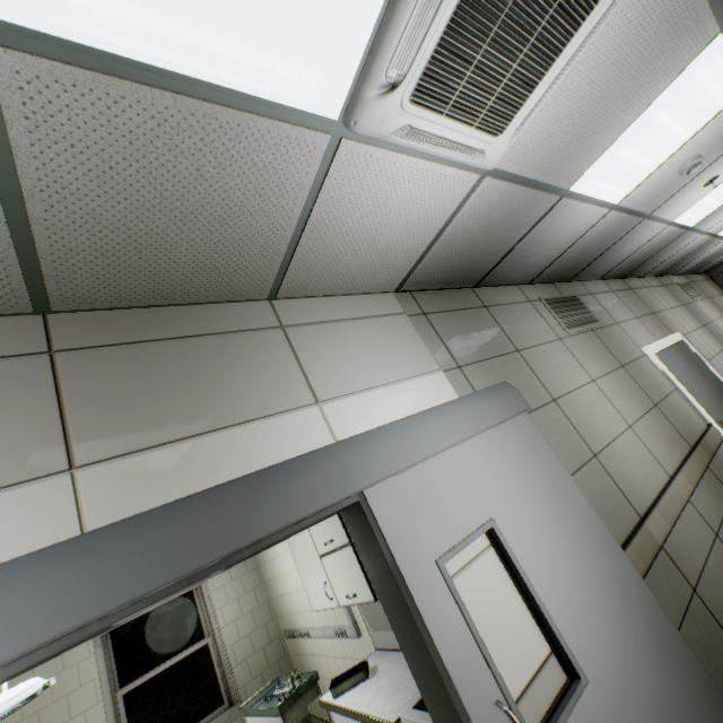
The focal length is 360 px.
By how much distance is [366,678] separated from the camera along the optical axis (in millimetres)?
2840

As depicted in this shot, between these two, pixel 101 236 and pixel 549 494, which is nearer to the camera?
pixel 101 236

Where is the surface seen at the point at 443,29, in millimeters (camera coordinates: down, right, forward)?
(-1097, 271, 1196)

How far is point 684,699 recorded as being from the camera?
5.82ft

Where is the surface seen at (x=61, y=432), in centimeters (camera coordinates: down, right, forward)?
(25, -108, 130)

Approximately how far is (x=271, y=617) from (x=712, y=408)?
6.56 metres

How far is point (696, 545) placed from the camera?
106 inches

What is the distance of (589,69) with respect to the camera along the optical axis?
5.62ft

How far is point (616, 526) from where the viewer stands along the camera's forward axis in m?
2.39

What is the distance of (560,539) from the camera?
199 cm

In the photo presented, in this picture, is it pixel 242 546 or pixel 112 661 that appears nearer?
pixel 242 546

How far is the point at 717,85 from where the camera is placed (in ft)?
7.64

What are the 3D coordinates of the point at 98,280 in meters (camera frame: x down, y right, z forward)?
(-0.33, -1.06, 1.46)

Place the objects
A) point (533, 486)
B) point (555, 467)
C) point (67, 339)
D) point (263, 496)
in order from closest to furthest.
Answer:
point (263, 496) < point (67, 339) < point (533, 486) < point (555, 467)

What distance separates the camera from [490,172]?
2.04m

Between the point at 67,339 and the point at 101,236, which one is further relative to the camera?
the point at 67,339

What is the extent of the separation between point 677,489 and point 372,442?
9.22ft

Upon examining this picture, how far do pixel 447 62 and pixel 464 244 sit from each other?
4.46 ft

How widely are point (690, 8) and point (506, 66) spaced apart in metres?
1.10

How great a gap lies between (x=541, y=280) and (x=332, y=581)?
12.0ft

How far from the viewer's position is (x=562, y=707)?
4.86 feet

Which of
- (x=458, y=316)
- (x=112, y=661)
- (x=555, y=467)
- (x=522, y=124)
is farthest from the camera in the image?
(x=112, y=661)

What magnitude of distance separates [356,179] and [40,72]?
1071 mm
